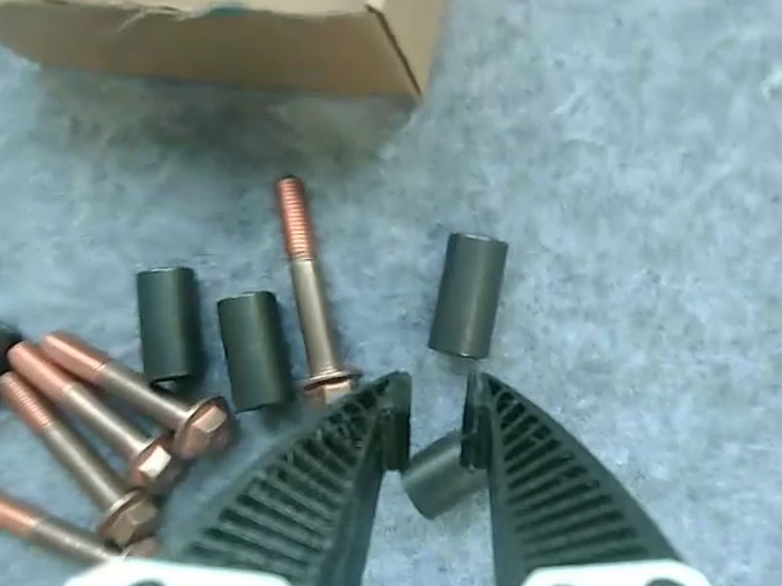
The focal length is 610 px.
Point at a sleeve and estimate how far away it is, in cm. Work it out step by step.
Location: (441, 475)
Opposite edges: (425, 448), (458, 501)
Apparent size = sqrt((458 - 425)**2 + (501 - 448)**2) = 62 px
Actual size ~ 1.6 cm
Depth = focal length * actual size / apparent size = 610 * 1.6 / 62 = 15.7 cm
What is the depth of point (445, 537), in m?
0.176
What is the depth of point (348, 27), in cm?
15.3
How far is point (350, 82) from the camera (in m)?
0.187
